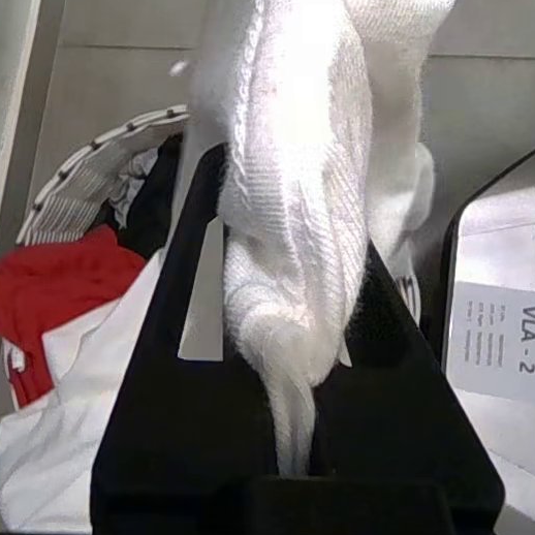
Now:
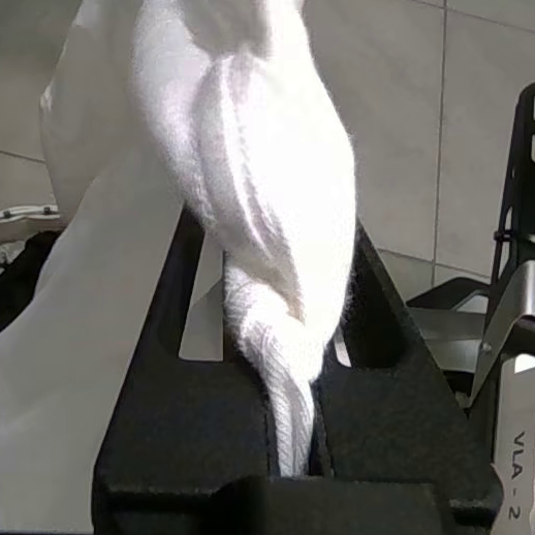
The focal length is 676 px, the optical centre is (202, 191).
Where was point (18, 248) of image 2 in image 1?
[151, 157]
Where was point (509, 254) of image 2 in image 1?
out of view
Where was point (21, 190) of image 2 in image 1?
[148, 82]
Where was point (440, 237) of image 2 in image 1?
out of view
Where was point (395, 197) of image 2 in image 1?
out of view
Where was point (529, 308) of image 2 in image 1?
out of view
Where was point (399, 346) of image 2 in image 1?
on the gripper
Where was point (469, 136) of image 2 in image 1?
out of view
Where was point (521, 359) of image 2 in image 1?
out of view
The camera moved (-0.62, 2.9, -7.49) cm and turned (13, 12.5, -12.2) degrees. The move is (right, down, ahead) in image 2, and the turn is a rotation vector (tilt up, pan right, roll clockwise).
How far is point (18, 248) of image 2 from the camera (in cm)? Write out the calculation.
In image 1: (151, 157)
Lens distortion: small
Without the rotation = (151, 157) rotated by (-13, -12.5, 12.2) degrees = (-11, 286)
Parallax in y = 286 - 248 = 38 px
Pixels from centre = 286 - 191 = 95 px
Depth = (focal length * move down - pixels from centre * move ahead) / parallax = (676 * 2.9 - 95 * (-7.49)) / 38 = (1960.4 - (-711.55)) / 38 = 2671.95 / 38 = 70.3 cm
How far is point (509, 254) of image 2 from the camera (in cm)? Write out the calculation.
In image 1: out of view, so can't triangulate
Depth ~ 59.0 cm
